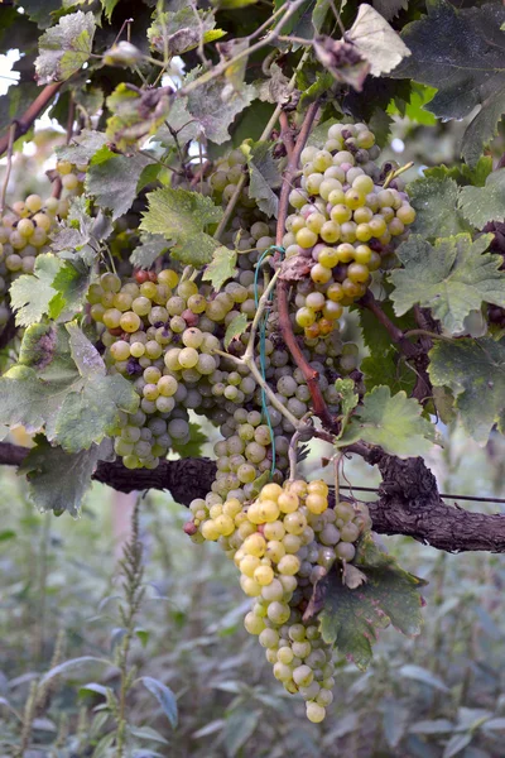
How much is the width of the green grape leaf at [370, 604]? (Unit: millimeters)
65 mm

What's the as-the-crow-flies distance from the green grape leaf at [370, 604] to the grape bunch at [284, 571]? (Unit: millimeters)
67 mm

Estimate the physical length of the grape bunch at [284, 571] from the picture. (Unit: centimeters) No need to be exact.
19 cm

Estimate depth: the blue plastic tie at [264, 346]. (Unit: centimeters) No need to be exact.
79 cm

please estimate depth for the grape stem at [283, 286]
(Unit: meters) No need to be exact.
0.77 m

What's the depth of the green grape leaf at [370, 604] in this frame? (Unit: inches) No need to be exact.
29 in

